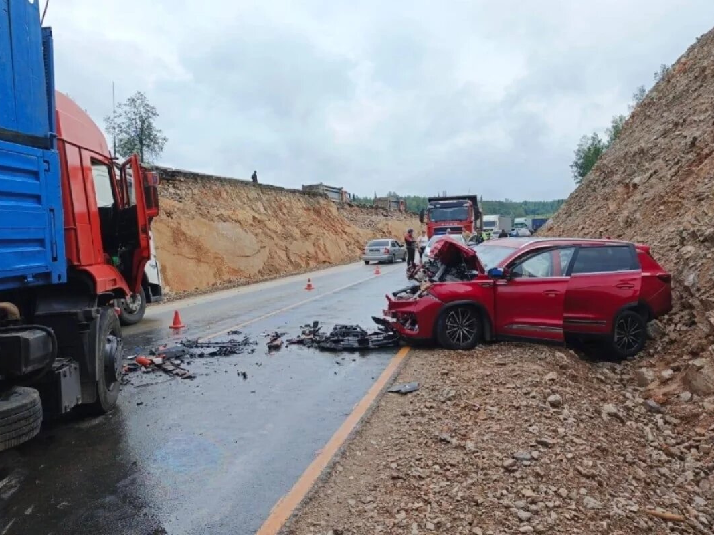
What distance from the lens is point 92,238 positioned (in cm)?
543

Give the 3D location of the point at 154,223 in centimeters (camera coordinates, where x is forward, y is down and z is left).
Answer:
(2208, -178, 817)

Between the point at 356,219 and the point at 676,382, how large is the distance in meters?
42.9

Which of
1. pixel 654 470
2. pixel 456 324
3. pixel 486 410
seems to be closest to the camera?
pixel 654 470

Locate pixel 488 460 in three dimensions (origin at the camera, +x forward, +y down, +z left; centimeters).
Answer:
(421, 150, -102)

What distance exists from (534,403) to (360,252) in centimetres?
3682

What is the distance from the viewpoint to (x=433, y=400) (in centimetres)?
569

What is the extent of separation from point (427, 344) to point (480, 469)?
13.3 ft

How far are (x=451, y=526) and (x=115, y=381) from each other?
412 cm

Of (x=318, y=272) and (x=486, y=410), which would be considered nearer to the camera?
(x=486, y=410)

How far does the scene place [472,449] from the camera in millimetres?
4420

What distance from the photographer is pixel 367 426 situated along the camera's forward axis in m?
5.08

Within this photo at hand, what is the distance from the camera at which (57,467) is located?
14.5 feet

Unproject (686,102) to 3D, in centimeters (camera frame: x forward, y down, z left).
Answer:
(1644, -505, -1008)

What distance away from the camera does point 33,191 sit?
422cm

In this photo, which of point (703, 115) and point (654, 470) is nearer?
point (654, 470)

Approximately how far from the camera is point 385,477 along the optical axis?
4060 mm

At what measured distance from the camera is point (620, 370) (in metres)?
7.13

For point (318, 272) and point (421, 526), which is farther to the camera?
point (318, 272)

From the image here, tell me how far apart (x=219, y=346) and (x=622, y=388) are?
19.2ft

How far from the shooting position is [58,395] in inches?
182

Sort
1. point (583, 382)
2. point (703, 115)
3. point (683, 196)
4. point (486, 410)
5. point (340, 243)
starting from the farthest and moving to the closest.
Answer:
point (340, 243) → point (703, 115) → point (683, 196) → point (583, 382) → point (486, 410)

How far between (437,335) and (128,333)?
6.10m
